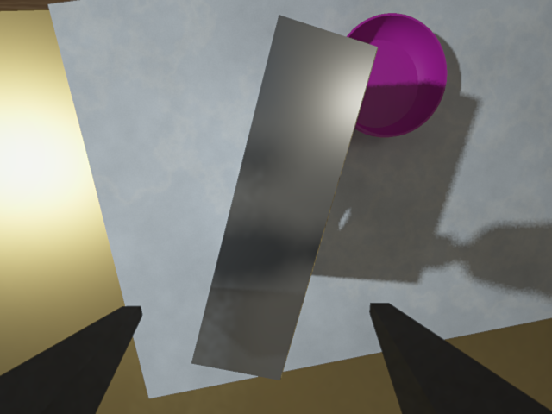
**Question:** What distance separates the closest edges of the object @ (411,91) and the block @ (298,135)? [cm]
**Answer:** 1.3

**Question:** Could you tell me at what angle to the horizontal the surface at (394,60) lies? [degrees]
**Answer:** 0

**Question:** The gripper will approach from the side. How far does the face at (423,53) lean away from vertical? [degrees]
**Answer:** 25

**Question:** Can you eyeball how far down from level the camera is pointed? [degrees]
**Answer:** 80

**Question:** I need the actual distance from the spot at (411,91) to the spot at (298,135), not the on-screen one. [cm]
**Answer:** 18.8

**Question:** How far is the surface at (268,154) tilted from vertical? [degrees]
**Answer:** 90

